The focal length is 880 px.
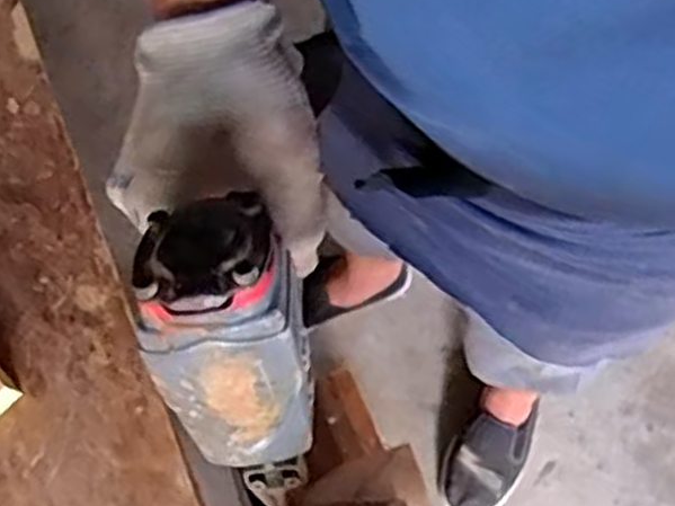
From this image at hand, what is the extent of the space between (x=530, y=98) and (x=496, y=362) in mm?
561

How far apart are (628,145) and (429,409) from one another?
101.9 cm

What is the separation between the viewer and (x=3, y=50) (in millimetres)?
655

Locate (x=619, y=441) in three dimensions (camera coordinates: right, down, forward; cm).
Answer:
(39.6, 26.0, 127.5)

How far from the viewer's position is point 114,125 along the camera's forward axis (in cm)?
139.4

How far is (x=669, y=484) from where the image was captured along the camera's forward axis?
4.161ft

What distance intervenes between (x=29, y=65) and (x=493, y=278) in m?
0.391

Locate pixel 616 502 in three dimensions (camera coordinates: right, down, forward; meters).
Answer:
(0.387, 0.341, 1.264)

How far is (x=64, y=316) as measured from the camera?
60.7 centimetres

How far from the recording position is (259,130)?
1.216 ft

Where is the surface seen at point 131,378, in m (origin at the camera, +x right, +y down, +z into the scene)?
(-0.138, 0.082, 0.596)

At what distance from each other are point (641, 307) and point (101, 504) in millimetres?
381

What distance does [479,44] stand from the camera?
1.011 ft

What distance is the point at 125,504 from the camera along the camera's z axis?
57.5cm

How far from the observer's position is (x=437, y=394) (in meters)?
1.292

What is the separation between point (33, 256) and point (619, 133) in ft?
1.476

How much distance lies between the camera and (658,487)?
4.159 feet

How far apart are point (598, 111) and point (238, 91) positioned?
5.94 inches
